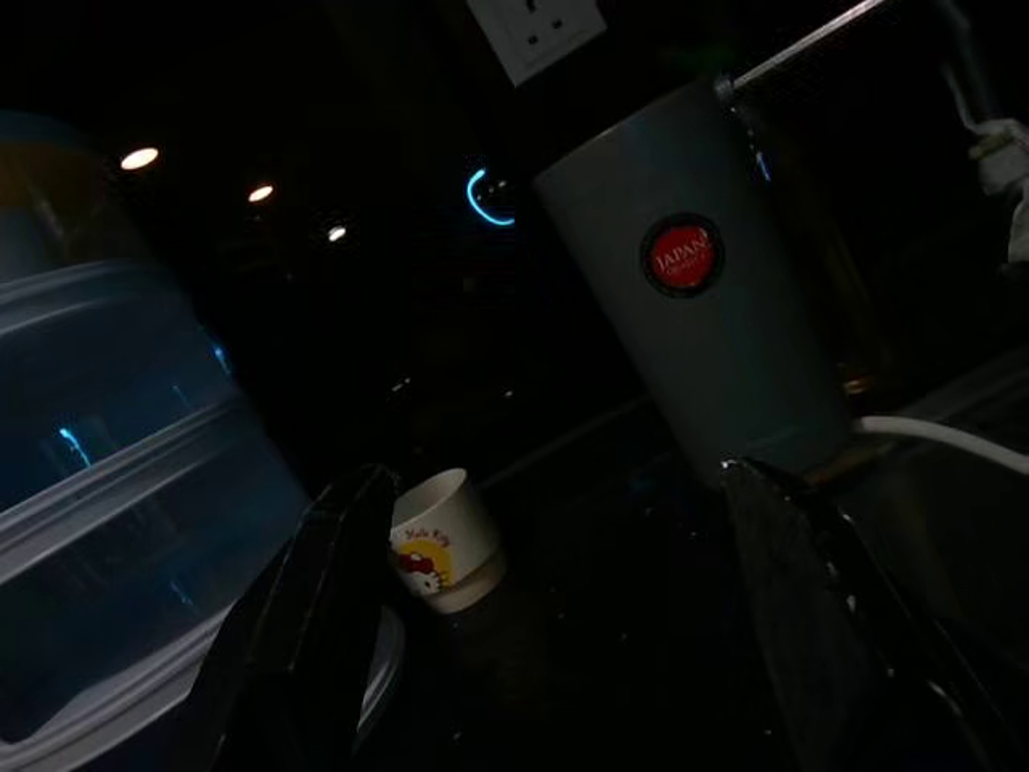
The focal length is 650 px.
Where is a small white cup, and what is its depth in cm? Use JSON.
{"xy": [442, 539], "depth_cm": 47.1}
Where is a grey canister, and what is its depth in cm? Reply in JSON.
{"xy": [706, 304], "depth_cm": 38.7}
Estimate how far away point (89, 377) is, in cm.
42.7
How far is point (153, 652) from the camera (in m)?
0.377
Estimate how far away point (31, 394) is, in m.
0.399
